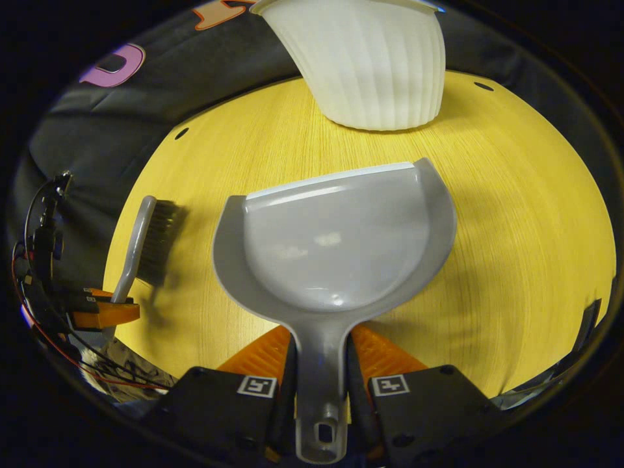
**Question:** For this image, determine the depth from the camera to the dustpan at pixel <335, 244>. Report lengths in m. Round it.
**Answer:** 0.18

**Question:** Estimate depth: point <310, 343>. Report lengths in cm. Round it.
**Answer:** 11

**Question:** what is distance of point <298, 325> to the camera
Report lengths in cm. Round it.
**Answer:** 12

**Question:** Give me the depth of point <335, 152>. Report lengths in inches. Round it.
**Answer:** 10

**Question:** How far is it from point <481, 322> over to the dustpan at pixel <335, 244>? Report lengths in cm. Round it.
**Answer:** 16

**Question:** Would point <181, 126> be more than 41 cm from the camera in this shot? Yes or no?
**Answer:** yes

